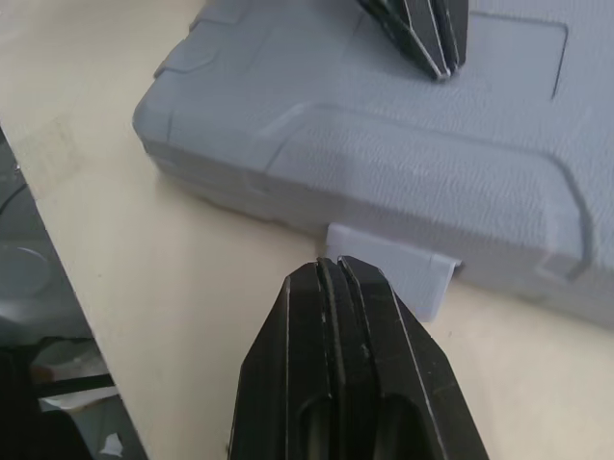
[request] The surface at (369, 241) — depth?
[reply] 11.1cm.
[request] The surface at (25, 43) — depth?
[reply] 23.2cm.
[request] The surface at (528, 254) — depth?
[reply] 9.1cm.
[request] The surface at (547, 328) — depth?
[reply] 11.2cm.
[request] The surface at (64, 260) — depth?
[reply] 15.6cm.
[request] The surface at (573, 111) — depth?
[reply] 9.7cm.
